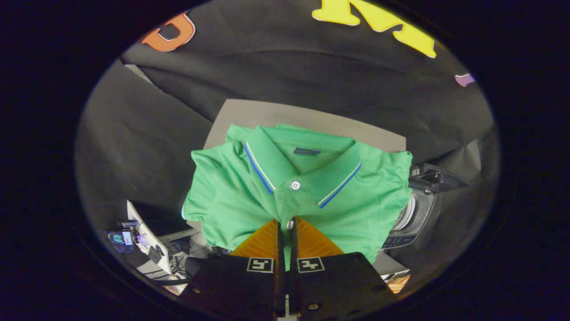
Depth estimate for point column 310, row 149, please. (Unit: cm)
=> Depth: 18.6 cm.
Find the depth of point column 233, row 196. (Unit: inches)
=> Maybe 7.1 in.
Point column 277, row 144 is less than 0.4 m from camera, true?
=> Yes.
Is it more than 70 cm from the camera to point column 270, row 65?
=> No.
